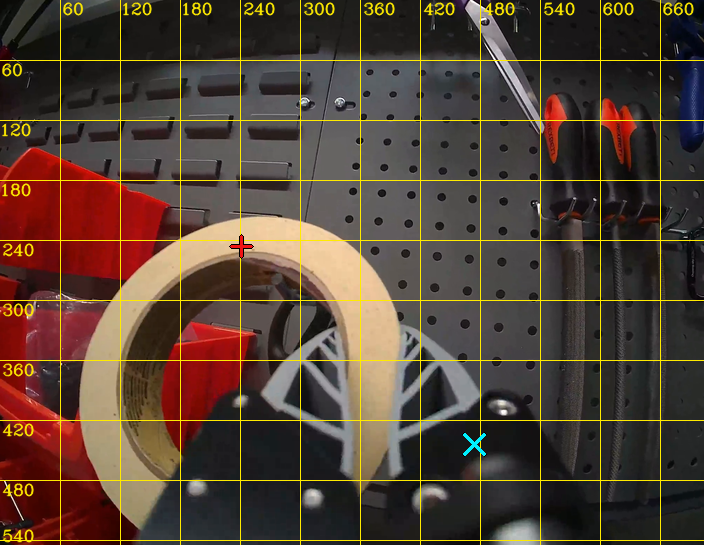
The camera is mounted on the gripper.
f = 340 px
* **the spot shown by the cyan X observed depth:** 0.067 meters
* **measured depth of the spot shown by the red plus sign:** 0.131 meters
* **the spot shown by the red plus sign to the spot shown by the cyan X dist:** 0.103 meters
